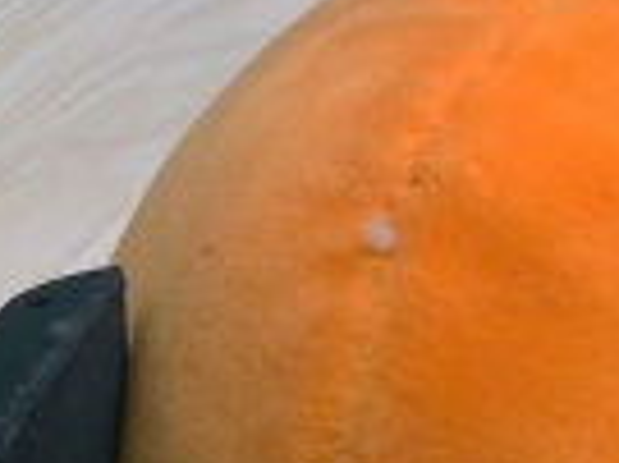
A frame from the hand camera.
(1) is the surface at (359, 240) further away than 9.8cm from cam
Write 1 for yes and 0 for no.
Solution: 0
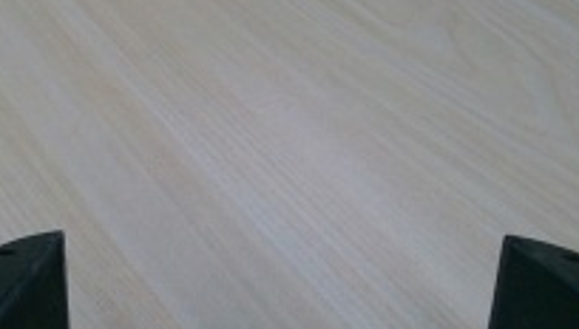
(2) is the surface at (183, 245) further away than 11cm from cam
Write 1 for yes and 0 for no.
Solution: 1
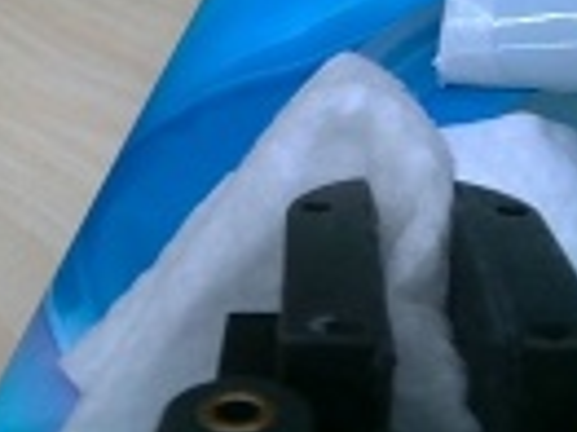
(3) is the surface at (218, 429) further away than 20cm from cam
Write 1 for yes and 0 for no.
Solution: 0
